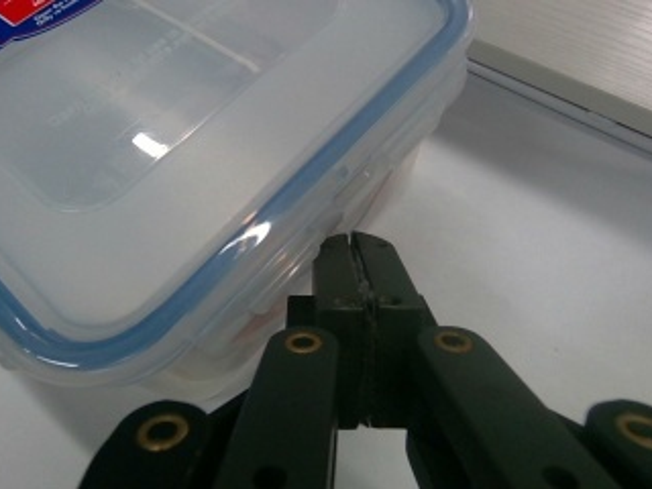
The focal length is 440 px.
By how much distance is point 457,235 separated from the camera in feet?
0.501

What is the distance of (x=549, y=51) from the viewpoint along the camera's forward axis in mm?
171

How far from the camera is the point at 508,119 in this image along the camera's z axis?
0.573 ft

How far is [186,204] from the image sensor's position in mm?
159

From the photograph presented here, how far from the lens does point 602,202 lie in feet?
0.514

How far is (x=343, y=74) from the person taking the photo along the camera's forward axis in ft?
0.615

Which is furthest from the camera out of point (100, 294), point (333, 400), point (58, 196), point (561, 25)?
point (561, 25)

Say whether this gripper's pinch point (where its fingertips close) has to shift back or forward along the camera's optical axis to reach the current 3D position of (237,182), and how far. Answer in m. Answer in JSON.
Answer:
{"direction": "forward", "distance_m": 0.052}

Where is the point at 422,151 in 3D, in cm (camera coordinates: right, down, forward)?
(3.6, -3.5, 16.9)

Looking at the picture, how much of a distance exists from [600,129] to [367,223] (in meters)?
0.096

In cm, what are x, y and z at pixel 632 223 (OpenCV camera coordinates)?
(10.4, -0.7, 15.3)

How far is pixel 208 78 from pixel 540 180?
139 mm

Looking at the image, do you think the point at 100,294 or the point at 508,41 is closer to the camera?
the point at 100,294

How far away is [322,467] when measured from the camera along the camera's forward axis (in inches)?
1.95

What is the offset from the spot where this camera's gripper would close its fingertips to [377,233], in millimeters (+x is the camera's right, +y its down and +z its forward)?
(13, -10, 41)

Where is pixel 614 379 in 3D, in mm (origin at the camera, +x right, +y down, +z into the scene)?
(83, 39, 130)

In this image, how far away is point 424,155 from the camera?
0.168m

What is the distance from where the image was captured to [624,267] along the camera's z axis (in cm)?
14.6

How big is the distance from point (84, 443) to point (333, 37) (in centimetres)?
18.2

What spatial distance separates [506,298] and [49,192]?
0.162 meters

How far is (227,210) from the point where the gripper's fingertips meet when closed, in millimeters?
64

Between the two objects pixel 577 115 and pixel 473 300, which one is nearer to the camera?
pixel 473 300

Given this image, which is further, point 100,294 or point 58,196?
point 58,196

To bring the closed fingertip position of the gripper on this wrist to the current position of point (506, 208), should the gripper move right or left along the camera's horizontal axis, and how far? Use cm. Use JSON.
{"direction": "right", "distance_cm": 5.8}

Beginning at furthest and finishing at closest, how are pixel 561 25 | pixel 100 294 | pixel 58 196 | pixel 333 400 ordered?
pixel 561 25
pixel 58 196
pixel 100 294
pixel 333 400

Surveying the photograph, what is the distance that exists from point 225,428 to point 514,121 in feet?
0.527

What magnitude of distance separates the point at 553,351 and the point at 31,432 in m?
0.156
